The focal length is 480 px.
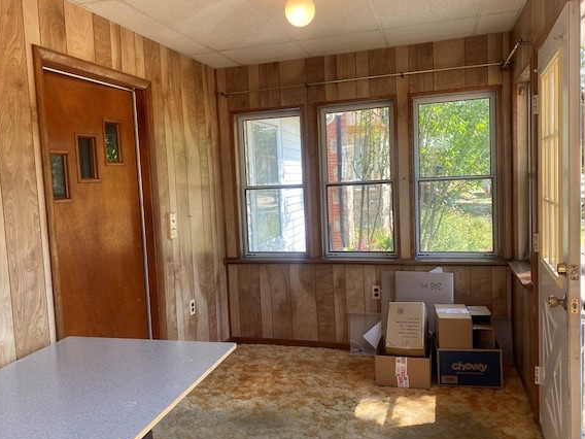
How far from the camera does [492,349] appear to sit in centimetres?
320

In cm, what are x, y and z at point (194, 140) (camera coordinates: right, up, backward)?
(-80, 64, -385)

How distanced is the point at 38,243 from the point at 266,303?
2.28 meters

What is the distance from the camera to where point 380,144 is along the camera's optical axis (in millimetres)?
3939

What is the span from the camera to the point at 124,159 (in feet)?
10.2

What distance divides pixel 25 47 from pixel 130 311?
1.69 m

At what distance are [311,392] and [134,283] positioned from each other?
1417 millimetres

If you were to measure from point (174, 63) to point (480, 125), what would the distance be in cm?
238

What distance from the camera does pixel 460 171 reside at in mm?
3769

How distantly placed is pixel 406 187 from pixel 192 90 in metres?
1.90

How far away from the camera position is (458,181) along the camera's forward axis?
378 centimetres

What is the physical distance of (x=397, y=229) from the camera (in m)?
3.91

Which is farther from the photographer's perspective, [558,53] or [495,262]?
[495,262]

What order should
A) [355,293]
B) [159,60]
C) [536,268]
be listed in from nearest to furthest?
1. [536,268]
2. [159,60]
3. [355,293]

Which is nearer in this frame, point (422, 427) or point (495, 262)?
point (422, 427)

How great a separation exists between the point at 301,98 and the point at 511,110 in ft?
5.33

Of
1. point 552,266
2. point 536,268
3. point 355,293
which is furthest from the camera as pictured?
point 355,293

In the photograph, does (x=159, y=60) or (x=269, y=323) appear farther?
(x=269, y=323)

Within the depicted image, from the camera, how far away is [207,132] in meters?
4.07

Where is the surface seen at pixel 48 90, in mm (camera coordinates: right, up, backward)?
(-1304, 692, -2532)

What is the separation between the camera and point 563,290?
1954 mm

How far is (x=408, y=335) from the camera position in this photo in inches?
130

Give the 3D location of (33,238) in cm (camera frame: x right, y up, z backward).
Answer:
(-126, -9, -230)
